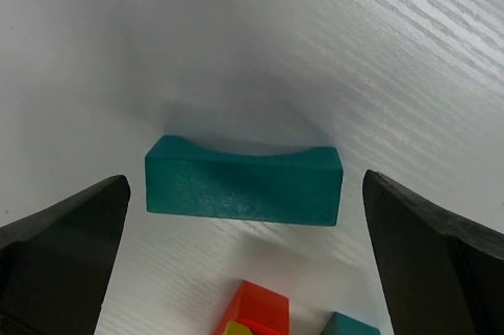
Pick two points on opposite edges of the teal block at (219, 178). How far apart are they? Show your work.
Physical size ≈ 7.4 cm
Opposite edges: (146, 173), (340, 187)
Apparent size = √((340 - 146)² + (187 - 173)²) = 195 px
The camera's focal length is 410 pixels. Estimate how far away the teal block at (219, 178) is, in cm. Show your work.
Depth = focal length × physical size / apparent size = 410 × 7.4 / 195 = 15.6 cm
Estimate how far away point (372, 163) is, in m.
0.18
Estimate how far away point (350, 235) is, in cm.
18.8
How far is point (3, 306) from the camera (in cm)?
7.7
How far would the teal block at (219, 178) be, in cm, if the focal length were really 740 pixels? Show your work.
Depth = focal length × physical size / apparent size = 740 × 7.4 / 195 = 28.1 cm
